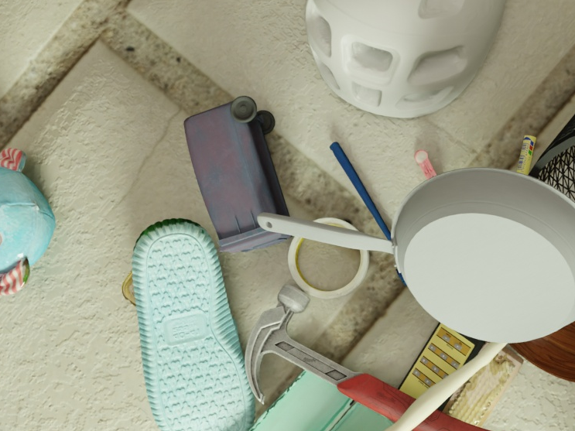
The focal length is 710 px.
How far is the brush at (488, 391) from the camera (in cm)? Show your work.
Edge pixels: (510, 346), (461, 420)
Real span across the line of sight ~ 9.8 cm
Span in pixels = sqrt((510 - 461)**2 + (420 - 346)**2) = 89 px
Distance from the camera = focal length * real span / span in pixels = 710 * 9.8 / 89 = 78.2 cm
